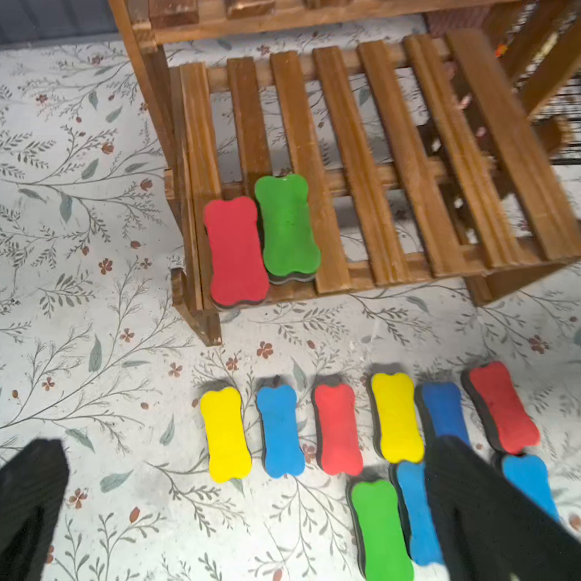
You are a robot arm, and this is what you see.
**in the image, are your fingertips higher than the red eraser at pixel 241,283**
no

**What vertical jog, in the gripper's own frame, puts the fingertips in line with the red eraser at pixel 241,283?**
4.5 centimetres down

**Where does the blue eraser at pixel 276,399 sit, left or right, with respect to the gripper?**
right

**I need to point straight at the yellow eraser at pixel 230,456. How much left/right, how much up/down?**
0.8 centimetres to the left / 22.8 centimetres down

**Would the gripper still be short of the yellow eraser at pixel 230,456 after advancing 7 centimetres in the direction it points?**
yes

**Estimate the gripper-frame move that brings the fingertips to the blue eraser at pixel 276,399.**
3.4 centimetres to the right / 19.9 centimetres down / 19.4 centimetres forward

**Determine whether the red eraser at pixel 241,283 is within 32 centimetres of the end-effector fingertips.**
yes

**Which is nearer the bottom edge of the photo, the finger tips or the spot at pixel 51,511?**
the spot at pixel 51,511

